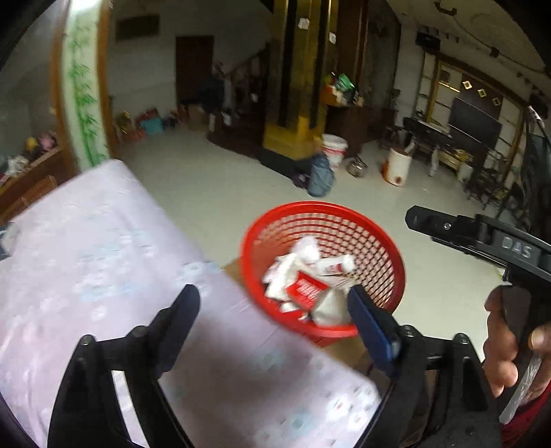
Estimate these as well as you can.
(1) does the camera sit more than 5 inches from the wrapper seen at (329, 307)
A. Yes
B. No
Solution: A
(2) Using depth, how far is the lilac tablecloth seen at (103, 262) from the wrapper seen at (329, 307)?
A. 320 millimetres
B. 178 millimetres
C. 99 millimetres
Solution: A
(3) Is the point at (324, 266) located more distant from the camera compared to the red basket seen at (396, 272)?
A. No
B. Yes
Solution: B
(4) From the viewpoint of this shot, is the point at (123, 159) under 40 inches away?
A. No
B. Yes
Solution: A
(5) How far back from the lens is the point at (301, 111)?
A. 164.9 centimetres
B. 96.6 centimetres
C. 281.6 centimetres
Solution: A
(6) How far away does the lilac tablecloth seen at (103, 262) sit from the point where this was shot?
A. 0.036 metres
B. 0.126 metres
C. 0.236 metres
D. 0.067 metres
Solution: C
